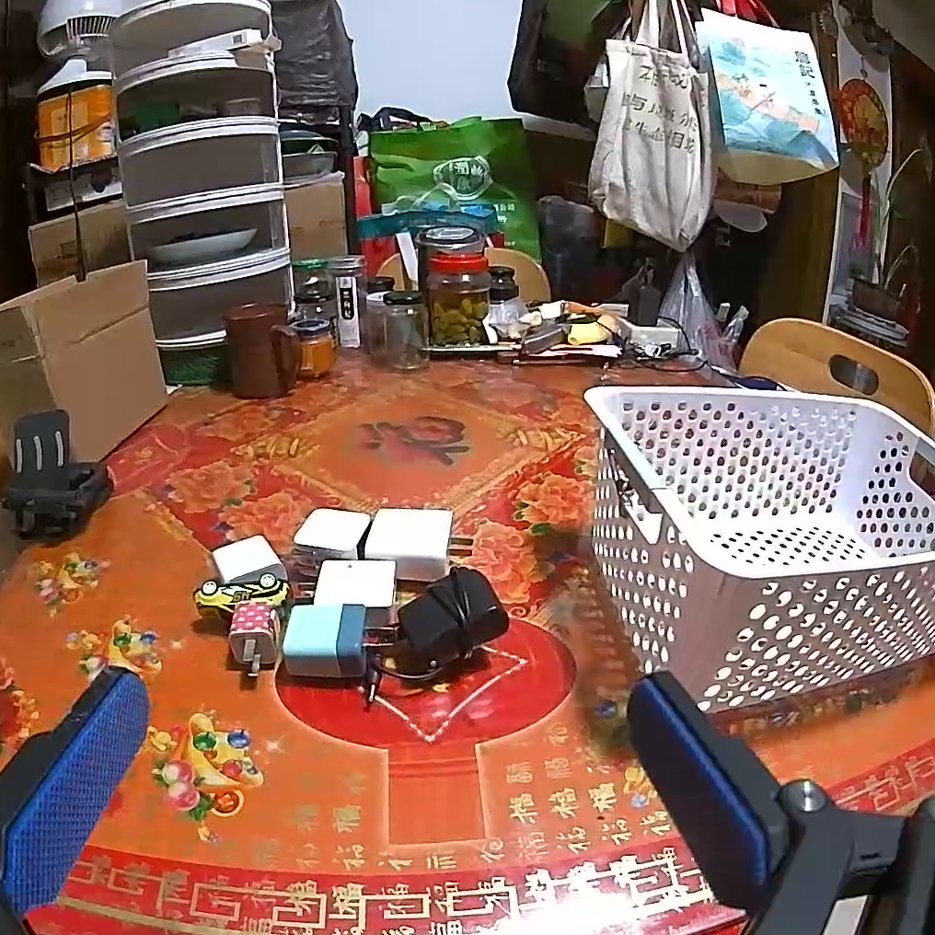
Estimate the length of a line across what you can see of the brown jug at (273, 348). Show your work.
Actual size: about 9.1 cm
Edge pixels: (229, 354), (298, 345)
Size in the image = sqrt((298 - 229)^2 + (354 - 345)^2) = 70 px
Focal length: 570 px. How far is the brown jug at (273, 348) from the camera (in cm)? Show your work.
Distance = focal length * actual size / size in the image = 570 * 9.1 / 70 = 74.1 cm
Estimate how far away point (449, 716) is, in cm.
30.3
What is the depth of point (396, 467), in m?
0.548
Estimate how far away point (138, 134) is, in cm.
60.2
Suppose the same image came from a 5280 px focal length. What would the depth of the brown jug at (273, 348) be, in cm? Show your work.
Distance = focal length * actual size / size in the image = 5280 * 9.1 / 70 = 686.4 cm
